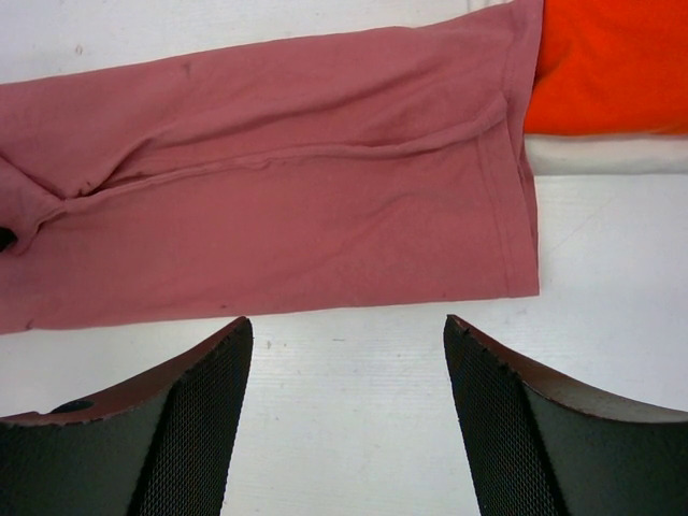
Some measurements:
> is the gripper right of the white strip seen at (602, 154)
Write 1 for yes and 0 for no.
0
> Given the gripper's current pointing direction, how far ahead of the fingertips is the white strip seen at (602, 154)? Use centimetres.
roughly 16.6 centimetres
